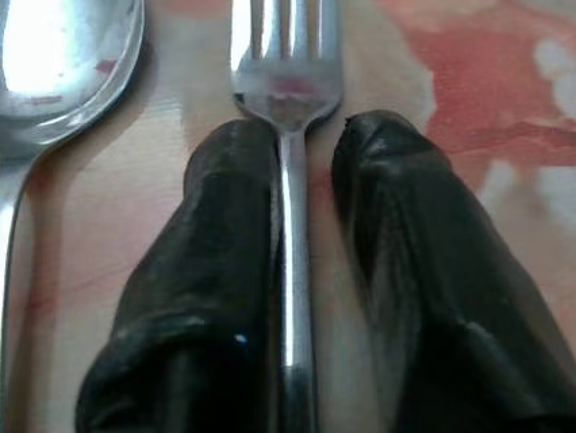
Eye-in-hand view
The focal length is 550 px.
Is the gap between the camera and the fork at (284,76) smaller than 0.2 m? Write 1 for yes and 0 for no.
1

Let me check the distance from pixel (418,76) to the fork at (284,76).
0.030 m

Can you tell if the spoon at (34,23) is more than 0.24 m away from the camera? Write 1 for yes and 0 for no.
0

